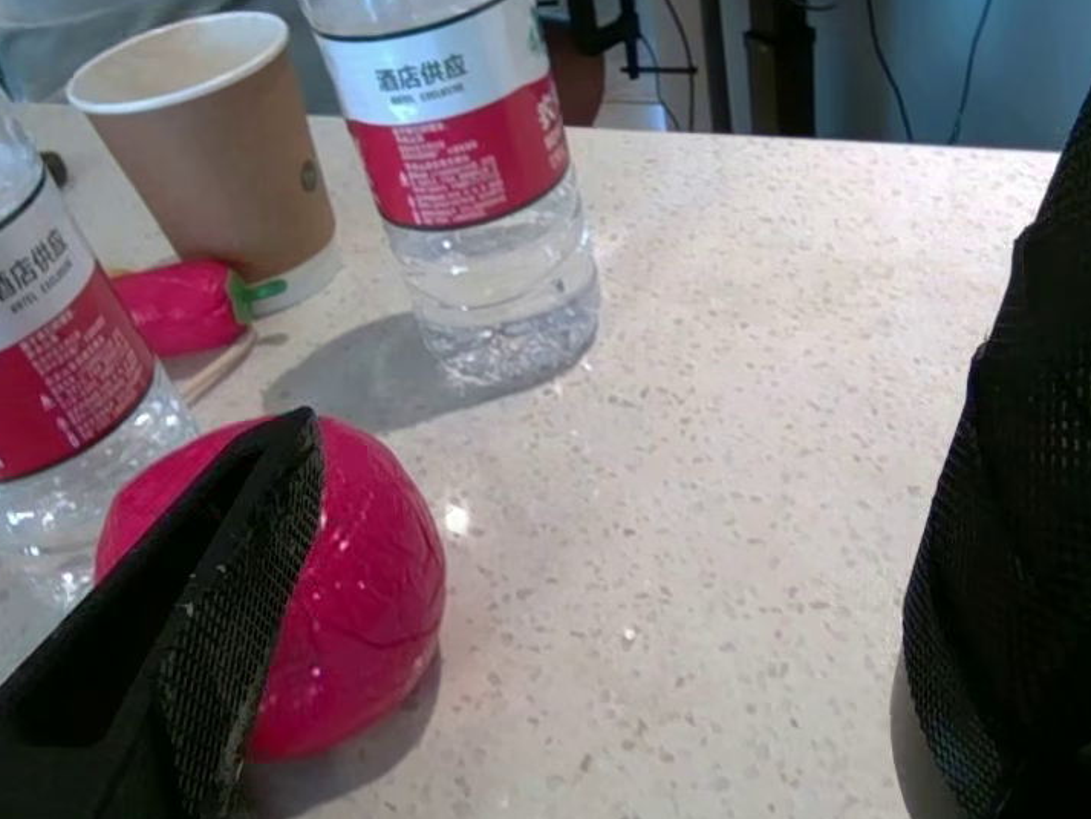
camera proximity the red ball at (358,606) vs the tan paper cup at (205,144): The red ball
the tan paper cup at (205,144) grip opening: 0.067 m
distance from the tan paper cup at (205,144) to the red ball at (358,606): 0.219 m
